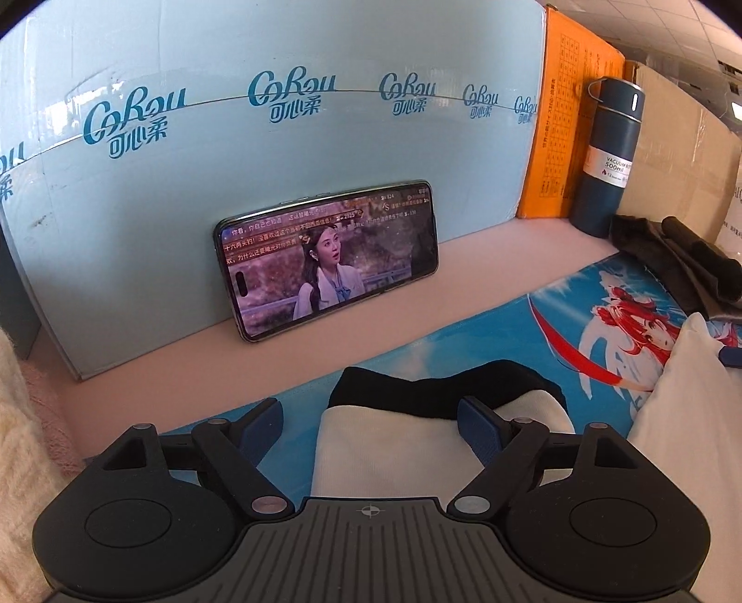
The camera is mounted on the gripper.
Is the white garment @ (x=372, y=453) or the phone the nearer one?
The white garment
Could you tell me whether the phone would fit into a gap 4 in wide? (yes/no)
Yes
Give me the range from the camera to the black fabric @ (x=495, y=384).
6.0 in
